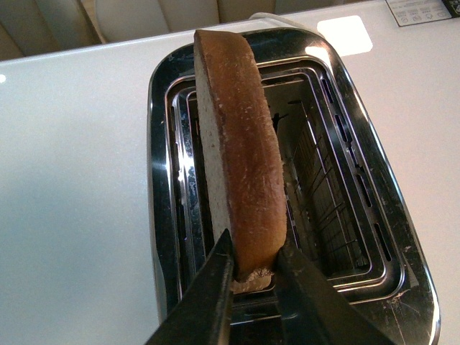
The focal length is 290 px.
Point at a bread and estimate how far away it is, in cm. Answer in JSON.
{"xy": [243, 167], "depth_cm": 8.2}
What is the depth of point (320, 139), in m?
0.206
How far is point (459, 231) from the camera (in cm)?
34.2
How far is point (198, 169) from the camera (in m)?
0.187
